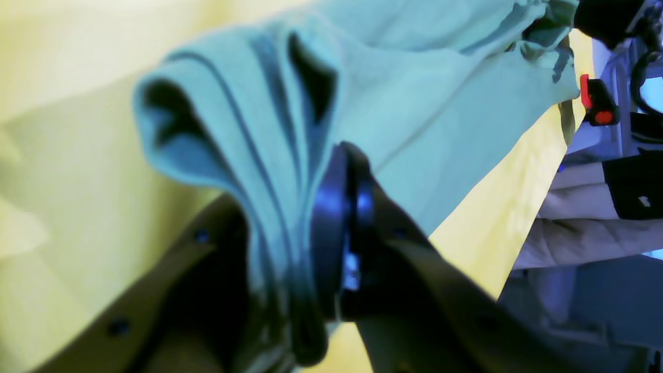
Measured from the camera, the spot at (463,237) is 348 millimetres away.
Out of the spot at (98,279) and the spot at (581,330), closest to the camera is the spot at (98,279).
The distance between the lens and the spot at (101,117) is 130 millimetres.
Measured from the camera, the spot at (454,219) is 334 millimetres away.
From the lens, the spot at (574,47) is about 711 millimetres away.
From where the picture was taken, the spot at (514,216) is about 451 millimetres away.
